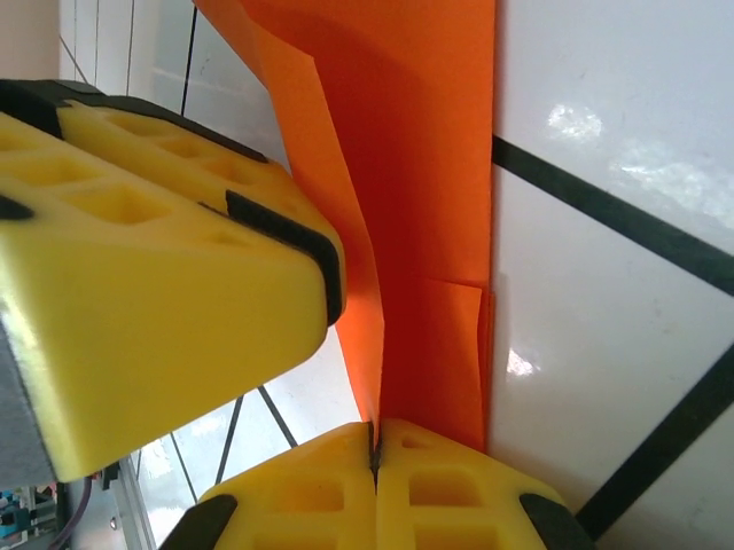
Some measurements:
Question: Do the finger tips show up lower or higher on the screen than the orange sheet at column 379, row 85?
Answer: Lower.

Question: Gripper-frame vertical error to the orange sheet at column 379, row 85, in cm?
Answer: Up: 6.7 centimetres.

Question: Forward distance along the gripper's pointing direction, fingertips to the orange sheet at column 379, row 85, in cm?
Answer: 2.9 centimetres.

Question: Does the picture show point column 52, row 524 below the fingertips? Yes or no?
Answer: Yes.

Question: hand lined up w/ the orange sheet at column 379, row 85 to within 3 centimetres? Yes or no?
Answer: No.

